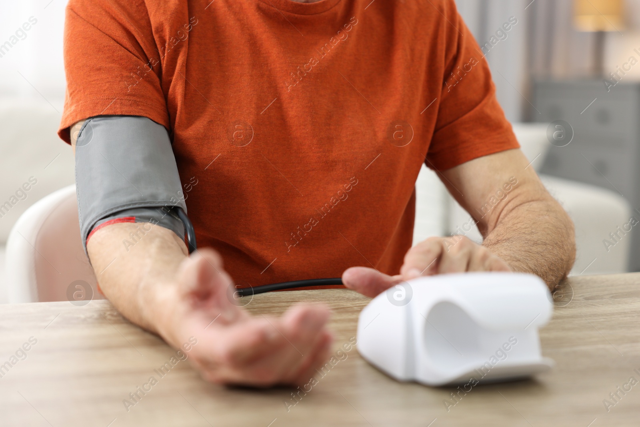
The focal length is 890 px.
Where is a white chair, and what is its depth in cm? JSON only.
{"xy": [48, 251], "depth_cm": 104.5}
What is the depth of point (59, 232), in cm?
106.4
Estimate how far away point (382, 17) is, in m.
1.138
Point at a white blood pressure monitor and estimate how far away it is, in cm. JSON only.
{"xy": [457, 328], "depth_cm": 67.1}
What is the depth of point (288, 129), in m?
1.029
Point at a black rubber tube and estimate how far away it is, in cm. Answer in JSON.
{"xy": [257, 288], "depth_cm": 88.3}
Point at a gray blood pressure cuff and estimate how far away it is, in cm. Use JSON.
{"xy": [127, 176], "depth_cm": 84.6}
